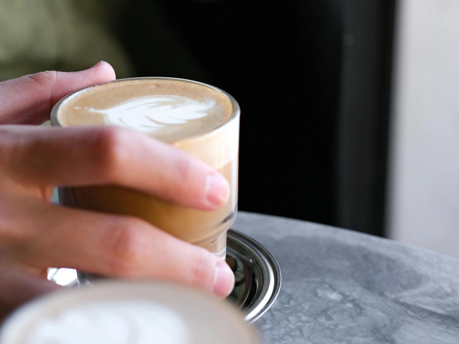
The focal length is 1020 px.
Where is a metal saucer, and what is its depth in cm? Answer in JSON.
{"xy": [244, 268], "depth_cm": 50.8}
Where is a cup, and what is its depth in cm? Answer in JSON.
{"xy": [170, 124], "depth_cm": 45.2}
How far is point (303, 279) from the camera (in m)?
0.511
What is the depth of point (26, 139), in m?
0.408
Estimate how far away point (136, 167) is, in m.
0.400
